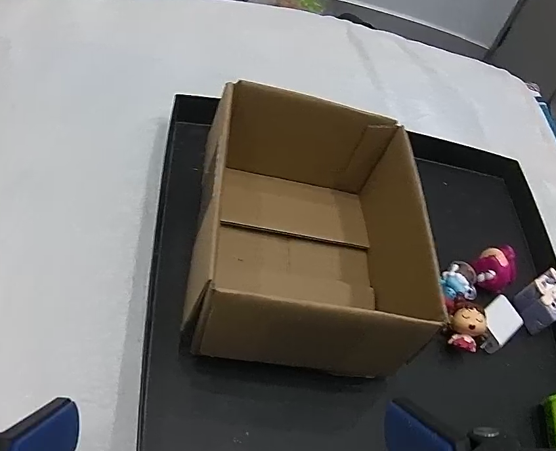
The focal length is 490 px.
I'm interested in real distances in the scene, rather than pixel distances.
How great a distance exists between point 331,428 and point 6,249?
29.6 cm

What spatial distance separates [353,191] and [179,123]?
0.189 metres

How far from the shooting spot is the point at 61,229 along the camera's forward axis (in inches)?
15.15

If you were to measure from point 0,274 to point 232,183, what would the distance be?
0.216 metres

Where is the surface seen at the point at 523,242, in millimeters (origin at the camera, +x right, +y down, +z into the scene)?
(288, 13, 524)

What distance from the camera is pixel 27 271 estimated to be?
35.4cm

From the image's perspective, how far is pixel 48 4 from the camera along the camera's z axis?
0.590 metres

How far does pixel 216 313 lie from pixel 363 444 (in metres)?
0.161

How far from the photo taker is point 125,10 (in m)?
0.608

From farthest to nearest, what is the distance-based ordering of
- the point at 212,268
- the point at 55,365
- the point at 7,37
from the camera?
the point at 7,37, the point at 55,365, the point at 212,268

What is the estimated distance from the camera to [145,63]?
54.6 cm

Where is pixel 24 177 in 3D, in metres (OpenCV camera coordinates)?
(-0.232, -0.050, 0.410)

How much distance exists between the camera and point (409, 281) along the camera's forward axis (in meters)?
0.355

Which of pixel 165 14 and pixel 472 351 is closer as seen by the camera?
pixel 472 351

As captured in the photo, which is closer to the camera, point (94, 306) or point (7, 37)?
point (94, 306)

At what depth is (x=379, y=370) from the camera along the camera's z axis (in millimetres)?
343

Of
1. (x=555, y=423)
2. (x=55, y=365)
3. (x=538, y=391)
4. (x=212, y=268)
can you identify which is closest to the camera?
(x=212, y=268)

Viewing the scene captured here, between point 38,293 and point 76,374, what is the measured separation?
0.246ft

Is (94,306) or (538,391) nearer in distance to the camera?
(94,306)

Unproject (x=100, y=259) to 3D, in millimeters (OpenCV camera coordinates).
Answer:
(-142, 25, 376)

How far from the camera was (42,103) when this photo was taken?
1.557ft

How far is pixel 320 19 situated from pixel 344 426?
1.912 ft

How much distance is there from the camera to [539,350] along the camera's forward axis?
0.439m
